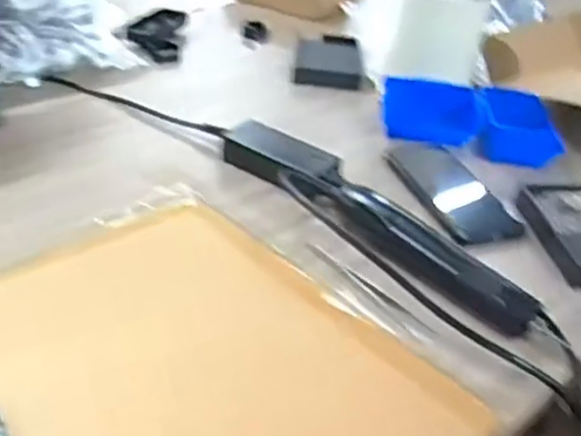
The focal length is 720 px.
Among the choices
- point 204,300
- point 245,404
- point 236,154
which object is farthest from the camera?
point 236,154

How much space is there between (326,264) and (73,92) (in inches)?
16.43

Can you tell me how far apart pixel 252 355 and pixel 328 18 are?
792 millimetres

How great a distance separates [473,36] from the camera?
90.1 cm

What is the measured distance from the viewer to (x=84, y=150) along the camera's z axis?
73.3 centimetres

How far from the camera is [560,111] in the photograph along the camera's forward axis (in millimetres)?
866

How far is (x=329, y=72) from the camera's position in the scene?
3.043 feet

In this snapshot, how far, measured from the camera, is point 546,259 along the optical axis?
0.66 metres

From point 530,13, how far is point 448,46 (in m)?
0.34

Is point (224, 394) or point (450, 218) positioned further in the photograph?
point (450, 218)

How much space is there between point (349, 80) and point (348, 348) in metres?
0.49

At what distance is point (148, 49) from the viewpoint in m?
0.96

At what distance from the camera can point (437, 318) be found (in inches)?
21.87

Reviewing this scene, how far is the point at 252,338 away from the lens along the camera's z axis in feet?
1.76

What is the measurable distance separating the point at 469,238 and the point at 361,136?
206 mm

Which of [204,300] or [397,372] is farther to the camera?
[204,300]

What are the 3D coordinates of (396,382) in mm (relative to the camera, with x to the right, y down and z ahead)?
(73, 114, 504)

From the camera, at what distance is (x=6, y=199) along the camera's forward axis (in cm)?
64.5

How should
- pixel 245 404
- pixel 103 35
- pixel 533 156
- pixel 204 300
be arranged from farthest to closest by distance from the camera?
pixel 103 35, pixel 533 156, pixel 204 300, pixel 245 404

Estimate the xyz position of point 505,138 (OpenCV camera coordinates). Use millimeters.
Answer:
(241, -89, 821)

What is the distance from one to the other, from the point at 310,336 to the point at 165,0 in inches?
33.42

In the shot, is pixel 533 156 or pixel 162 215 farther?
pixel 533 156

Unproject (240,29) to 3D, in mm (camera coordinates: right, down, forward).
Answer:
(-75, -282, 1084)
